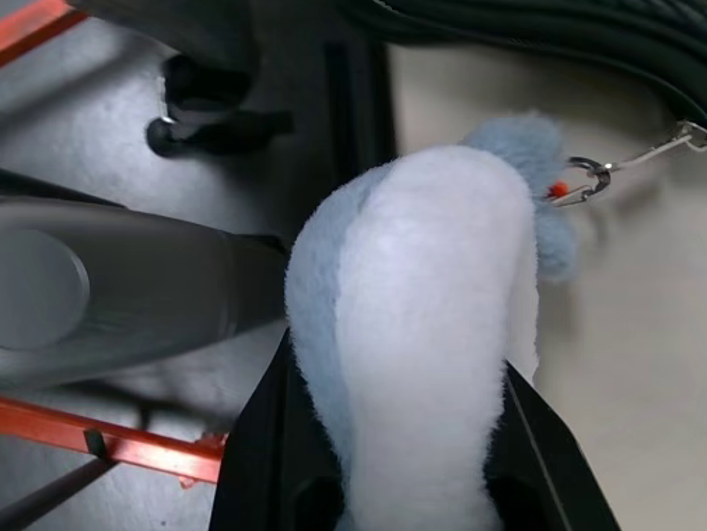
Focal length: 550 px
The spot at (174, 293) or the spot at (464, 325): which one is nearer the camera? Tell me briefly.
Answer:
the spot at (464, 325)
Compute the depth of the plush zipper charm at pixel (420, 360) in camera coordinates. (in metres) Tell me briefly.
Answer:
About 0.062 metres from the camera.
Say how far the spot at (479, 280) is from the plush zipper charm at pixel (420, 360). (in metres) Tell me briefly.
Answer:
Around 0.013 metres, point to point.
